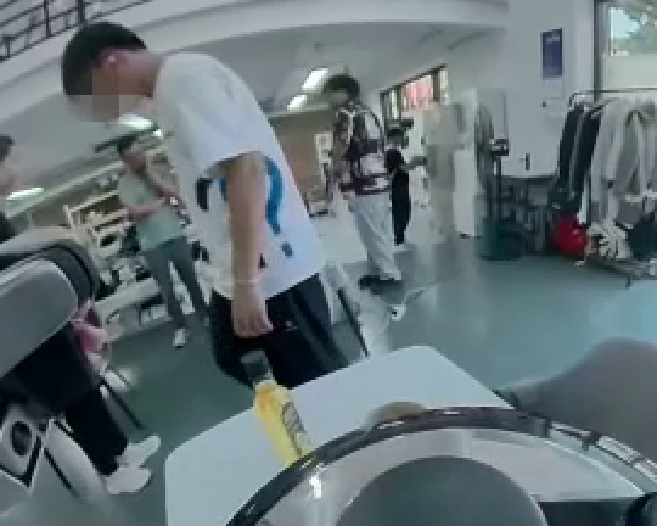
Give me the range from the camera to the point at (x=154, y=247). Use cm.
345.6cm.
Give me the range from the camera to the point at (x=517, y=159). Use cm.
473.2cm.
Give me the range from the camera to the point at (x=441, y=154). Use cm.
546.0cm.
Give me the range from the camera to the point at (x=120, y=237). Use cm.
455.8cm.
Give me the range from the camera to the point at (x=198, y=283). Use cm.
381.9cm.
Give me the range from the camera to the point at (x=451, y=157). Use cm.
540.2cm.
